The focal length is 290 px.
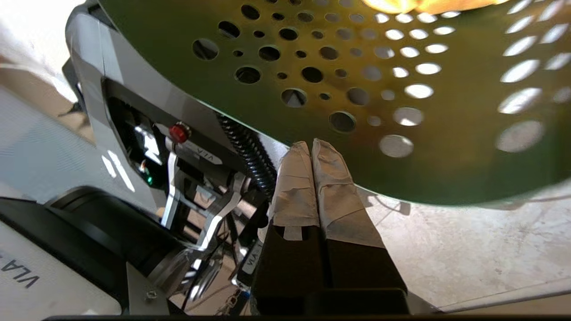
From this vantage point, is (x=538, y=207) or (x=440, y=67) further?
(x=538, y=207)

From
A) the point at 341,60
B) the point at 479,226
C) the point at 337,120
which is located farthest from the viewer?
the point at 479,226

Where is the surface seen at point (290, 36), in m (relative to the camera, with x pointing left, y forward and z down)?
(0.000, 0.253, -0.107)

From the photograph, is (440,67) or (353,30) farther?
(353,30)

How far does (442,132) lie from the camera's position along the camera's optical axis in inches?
6.99

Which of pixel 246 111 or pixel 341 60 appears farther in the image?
pixel 341 60

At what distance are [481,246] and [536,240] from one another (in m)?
0.10

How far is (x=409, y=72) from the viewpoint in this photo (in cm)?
21.8

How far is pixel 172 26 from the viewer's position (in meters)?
0.22

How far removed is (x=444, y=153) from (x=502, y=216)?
472 millimetres

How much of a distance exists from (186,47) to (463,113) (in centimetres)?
19.6

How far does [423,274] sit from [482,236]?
0.857ft

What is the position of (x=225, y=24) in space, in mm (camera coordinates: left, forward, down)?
(52, 233, -108)

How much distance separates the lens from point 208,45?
0.22 m

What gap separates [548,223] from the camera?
0.49 metres

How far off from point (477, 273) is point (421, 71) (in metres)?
0.66

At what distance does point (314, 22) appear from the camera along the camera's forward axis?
0.853 feet

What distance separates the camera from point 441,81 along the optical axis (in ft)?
0.67

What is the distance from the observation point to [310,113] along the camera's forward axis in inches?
7.59

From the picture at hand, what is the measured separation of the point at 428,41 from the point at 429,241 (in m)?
0.56

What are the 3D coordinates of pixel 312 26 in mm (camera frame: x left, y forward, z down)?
(-20, 256, -117)

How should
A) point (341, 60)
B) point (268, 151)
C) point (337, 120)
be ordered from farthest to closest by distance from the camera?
point (268, 151) → point (341, 60) → point (337, 120)

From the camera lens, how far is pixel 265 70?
21.1cm
